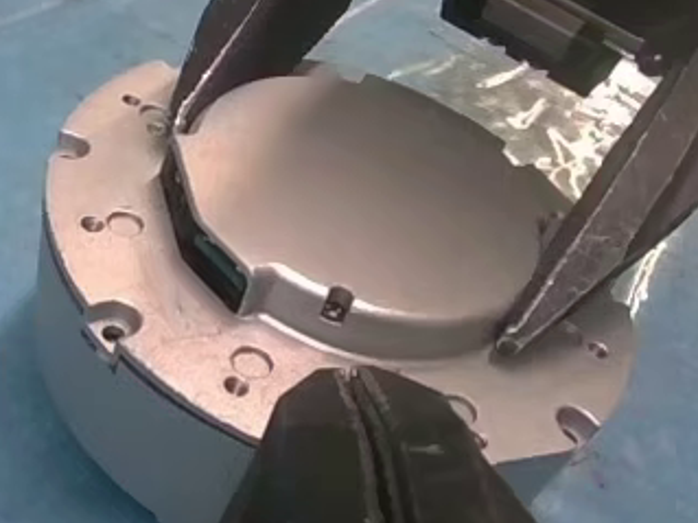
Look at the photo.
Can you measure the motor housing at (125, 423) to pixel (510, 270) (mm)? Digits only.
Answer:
57
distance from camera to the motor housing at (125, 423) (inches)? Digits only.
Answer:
4.2
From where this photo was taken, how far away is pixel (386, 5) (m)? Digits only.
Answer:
0.307
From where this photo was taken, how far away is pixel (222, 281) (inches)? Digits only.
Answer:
4.5
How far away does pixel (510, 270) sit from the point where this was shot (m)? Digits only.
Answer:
0.126
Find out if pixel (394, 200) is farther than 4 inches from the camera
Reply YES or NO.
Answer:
YES.
